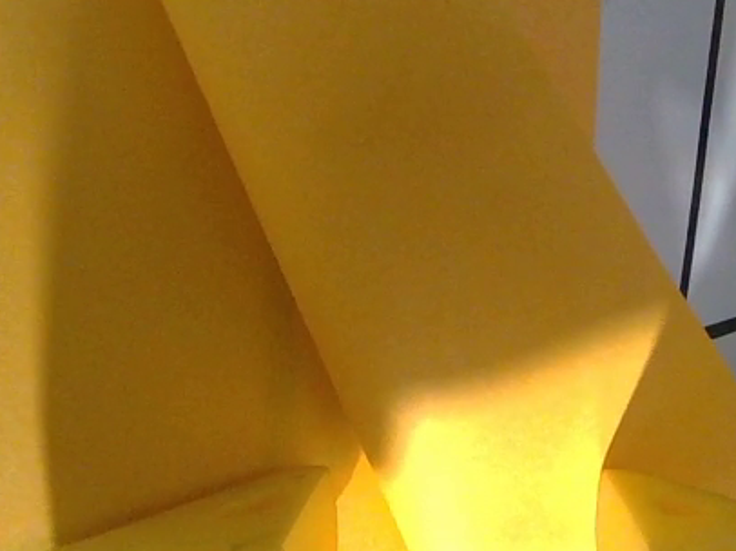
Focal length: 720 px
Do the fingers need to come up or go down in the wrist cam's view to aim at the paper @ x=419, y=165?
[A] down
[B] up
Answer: [B] up
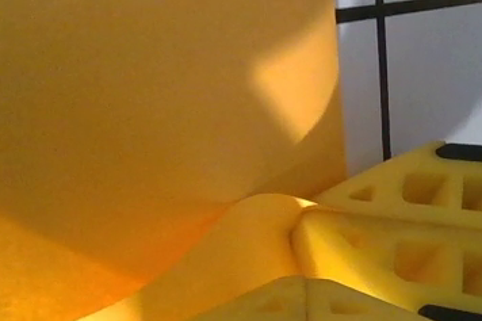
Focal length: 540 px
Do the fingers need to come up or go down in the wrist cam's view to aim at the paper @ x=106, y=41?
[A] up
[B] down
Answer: [A] up
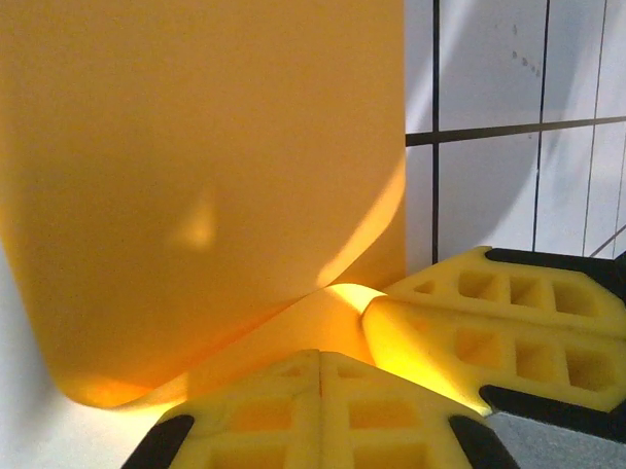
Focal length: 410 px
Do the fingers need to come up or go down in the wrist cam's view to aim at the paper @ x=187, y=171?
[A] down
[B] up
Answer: [B] up
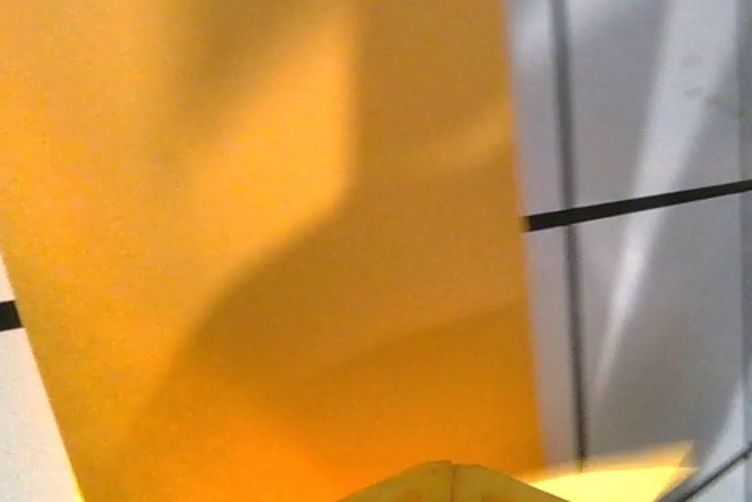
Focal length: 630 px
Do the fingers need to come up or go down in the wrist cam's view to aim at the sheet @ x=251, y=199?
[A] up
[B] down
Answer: [A] up
